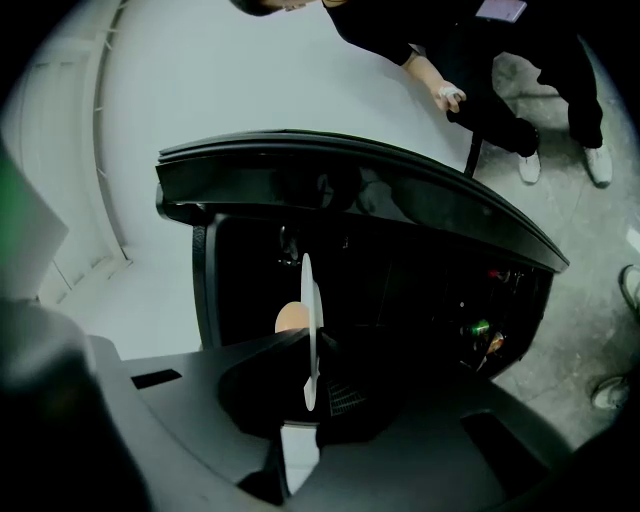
distance from camera to pixel column 181, row 234: 0.700 metres
lens-to-pixel column 297, row 116 distance: 0.550 metres
estimated 3D distance, pixel column 321, row 128 to pixel column 397, row 128: 0.354 metres
pixel column 397, row 128 observed depth: 0.535 metres
pixel column 342, row 125 to pixel column 181, row 234 dist: 1.032 metres
pixel column 321, row 128 distance to camera: 0.552 metres
pixel column 342, row 125 depth (from camera): 0.541 metres
